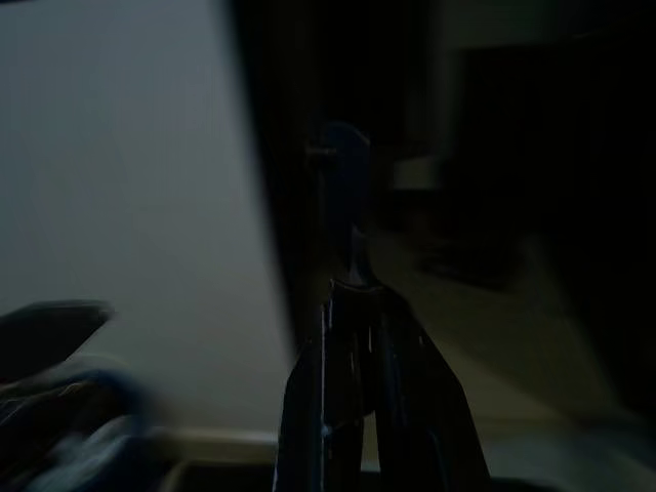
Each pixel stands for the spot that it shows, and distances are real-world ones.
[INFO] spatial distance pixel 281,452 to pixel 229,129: 63.1 cm.
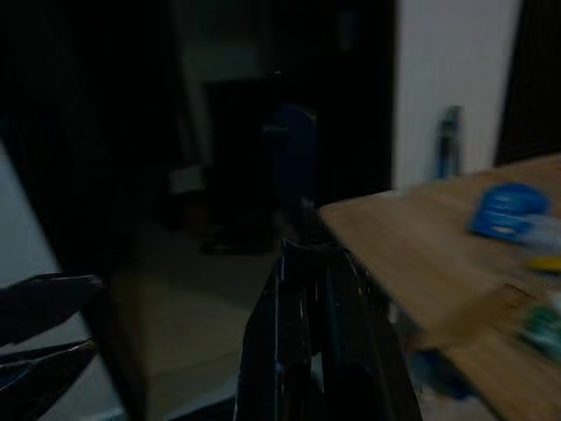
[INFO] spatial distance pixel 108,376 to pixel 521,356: 97.0 cm.
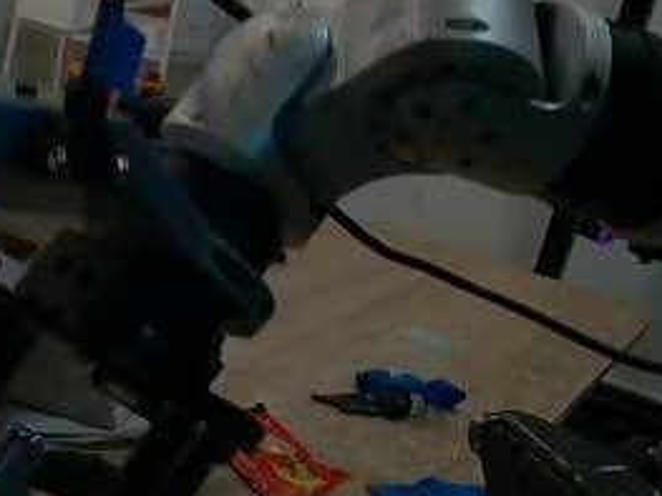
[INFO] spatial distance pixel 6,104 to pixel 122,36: 3.2 cm.
